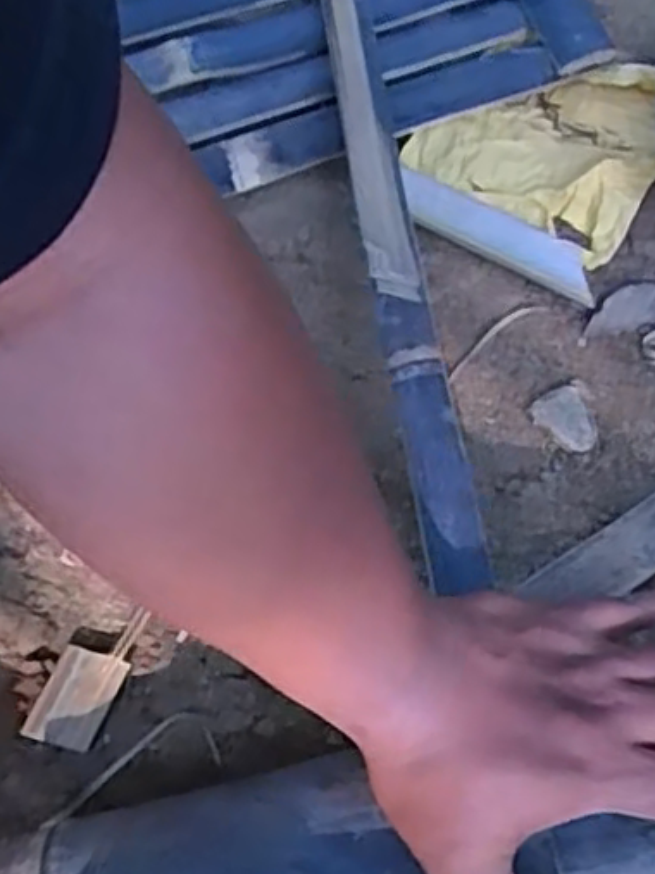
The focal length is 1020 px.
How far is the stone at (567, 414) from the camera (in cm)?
57.4
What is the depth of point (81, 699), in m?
0.51
